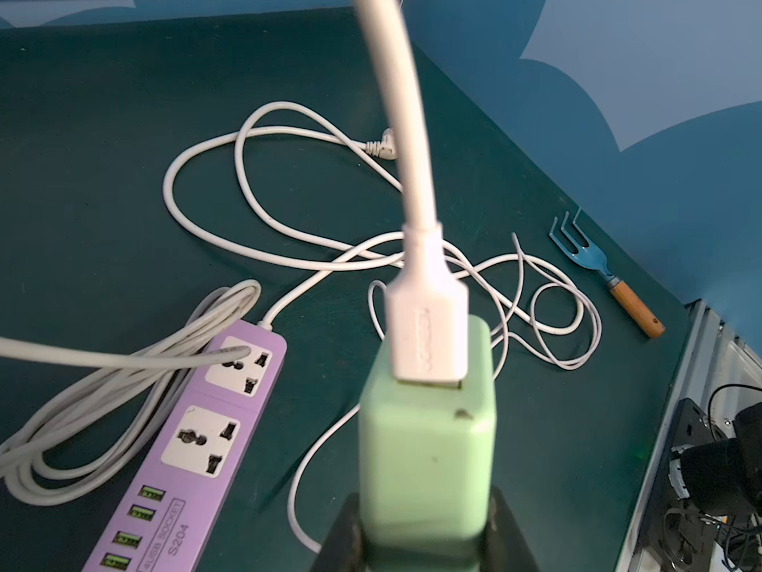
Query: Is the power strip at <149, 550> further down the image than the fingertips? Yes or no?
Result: Yes
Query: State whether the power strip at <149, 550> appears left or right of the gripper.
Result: Left
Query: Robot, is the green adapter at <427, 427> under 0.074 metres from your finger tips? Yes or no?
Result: Yes
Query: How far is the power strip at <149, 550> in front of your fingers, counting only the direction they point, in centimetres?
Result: About 5.8 centimetres
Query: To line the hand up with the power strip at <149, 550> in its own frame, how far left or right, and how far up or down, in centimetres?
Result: Left: 14.4 centimetres, then down: 12.2 centimetres
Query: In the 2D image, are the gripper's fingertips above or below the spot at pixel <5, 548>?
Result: Above
